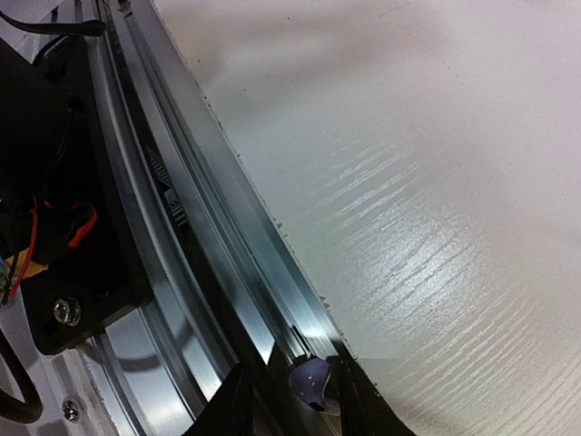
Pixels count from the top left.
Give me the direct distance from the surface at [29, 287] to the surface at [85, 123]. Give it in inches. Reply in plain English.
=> The estimated distance from the surface at [85, 123] to the surface at [29, 287] is 3.2 inches.
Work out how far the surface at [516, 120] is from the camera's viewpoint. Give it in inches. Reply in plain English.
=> The picture puts the surface at [516, 120] at a depth of 4.1 inches.
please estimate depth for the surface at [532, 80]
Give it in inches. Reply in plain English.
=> The surface at [532, 80] lies at roughly 4.2 inches from the camera.
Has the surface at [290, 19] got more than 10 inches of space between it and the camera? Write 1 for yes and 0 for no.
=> 0
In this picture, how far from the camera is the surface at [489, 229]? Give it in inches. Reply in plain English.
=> Relative to the camera, the surface at [489, 229] sits at a depth of 3.7 inches.
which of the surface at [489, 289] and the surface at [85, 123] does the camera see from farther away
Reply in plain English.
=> Comparing the surface at [489, 289] with the surface at [85, 123], the object at greater depth is the surface at [85, 123].
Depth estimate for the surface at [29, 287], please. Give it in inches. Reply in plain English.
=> Along the camera's viewing axis, the surface at [29, 287] is 4.0 inches out.
